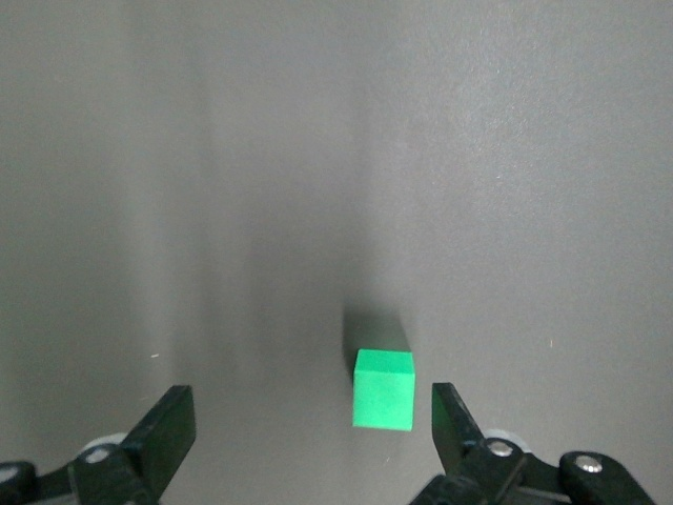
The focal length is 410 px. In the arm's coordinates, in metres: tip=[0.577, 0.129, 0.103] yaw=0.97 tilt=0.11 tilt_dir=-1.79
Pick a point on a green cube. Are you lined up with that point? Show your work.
Green cube: at (384, 390)
Going straight down, the gripper lands at: (341, 329)
Error right in the picture: about 0.028 m
Error up in the picture: about -0.027 m
Picture right, in the arm's axes = (cos(yaw), sin(yaw)) = (cos(0.97), sin(0.97)) = (0.565, 0.825)
Picture up, in the arm's axes = (-sin(yaw), cos(yaw)) = (-0.825, 0.565)
Move = error right * picture right + error up * picture up = 0.028 * (0.565, 0.825) + (-0.027) * (-0.825, 0.565) = (0.038, 0.008) m
Target = tip + move = (0.577, 0.129) + (0.038, 0.008) = (0.615, 0.137) m
Length of the move = sqrt(0.038^2 + 0.008^2) = 0.039 m
Lined up (within 0.02 m)? 0.039 >= 0.02, so no
